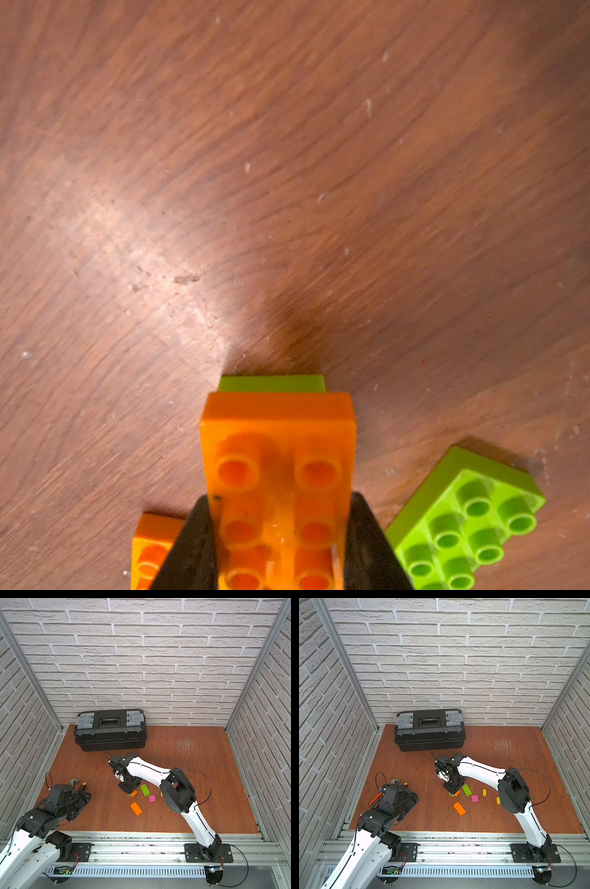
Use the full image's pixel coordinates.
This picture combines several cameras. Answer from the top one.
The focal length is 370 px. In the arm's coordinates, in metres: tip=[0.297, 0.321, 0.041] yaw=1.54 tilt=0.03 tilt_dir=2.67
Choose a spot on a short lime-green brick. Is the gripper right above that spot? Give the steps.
Short lime-green brick: pixel (270, 381)
Spot straight below the gripper: (288, 518)
Gap right in the image ≈ -0.005 m
Gap up in the image ≈ 0.021 m
Image right, in the arm's axes = (cos(yaw), sin(yaw)) = (cos(1.54), sin(1.54)) = (0.031, 1.000)
Image up, in the arm's axes = (-sin(yaw), cos(yaw)) = (-1.000, 0.031)
Move = gap right · image right + gap up · image up = -0.005 · (0.031, 1.000) + 0.021 · (-1.000, 0.031) = (-0.021, -0.004) m
Target = tip + move = (0.297, 0.321) + (-0.021, -0.004) = (0.276, 0.317) m
Length of the move = √((-0.021)² + (-0.004)²) = 0.021 m
Lined up (within 0.02 m)? 0.021 ≥ 0.02, so no
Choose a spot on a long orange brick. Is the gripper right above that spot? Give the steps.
Long orange brick: pixel (277, 434)
Spot straight below the gripper: (288, 518)
Gap right in the image ≈ -0.002 m
Gap up in the image ≈ 0.029 m
Image right, in the arm's axes = (cos(yaw), sin(yaw)) = (cos(1.54), sin(1.54)) = (0.031, 1.000)
Image up, in the arm's axes = (-sin(yaw), cos(yaw)) = (-1.000, 0.031)
Move = gap right · image right + gap up · image up = -0.002 · (0.031, 1.000) + 0.029 · (-1.000, 0.031) = (-0.029, -0.001) m
Target = tip + move = (0.297, 0.321) + (-0.029, -0.001) = (0.268, 0.320) m
Length of the move = √((-0.029)² + (-0.001)²) = 0.029 m
Lined up (within 0.02 m)? 0.029 ≥ 0.02, so no
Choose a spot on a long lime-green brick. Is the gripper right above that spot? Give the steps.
Long lime-green brick: pixel (466, 526)
Spot straight below the gripper: (288, 518)
Gap right in the image ≈ 0.061 m
Gap up in the image ≈ -0.028 m
Image right, in the arm's axes = (cos(yaw), sin(yaw)) = (cos(1.54), sin(1.54)) = (0.031, 1.000)
Image up, in the arm's axes = (-sin(yaw), cos(yaw)) = (-1.000, 0.031)
Move = gap right · image right + gap up · image up = 0.061 · (0.031, 1.000) + (-0.028) · (-1.000, 0.031) = (0.030, 0.060) m
Target = tip + move = (0.297, 0.321) + (0.030, 0.060) = (0.327, 0.381) m
Length of the move = √(0.030² + 0.060²) = 0.067 m
Lined up (within 0.02 m)? 0.067 ≥ 0.02, so no
